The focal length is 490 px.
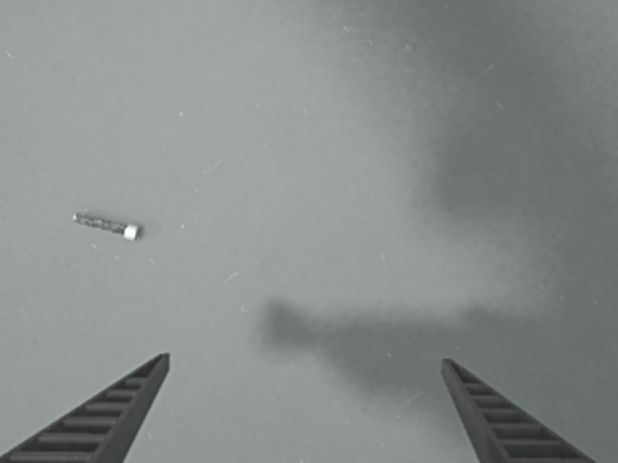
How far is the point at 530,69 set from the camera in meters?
0.223

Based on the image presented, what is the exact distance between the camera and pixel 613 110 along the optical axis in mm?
227

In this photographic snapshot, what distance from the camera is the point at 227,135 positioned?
23.3 cm

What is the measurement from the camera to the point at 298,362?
0.260 m

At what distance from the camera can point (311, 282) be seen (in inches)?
9.81

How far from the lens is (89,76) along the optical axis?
0.227 metres

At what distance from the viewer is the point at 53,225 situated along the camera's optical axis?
0.244 meters

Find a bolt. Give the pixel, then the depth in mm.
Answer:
[108, 225], 238 mm

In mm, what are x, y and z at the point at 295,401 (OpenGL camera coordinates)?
(-7, -92, -265)

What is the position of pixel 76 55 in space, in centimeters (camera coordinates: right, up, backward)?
(-10.7, 8.1, -22.5)

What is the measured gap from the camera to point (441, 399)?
0.264 metres

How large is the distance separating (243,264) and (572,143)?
172 mm
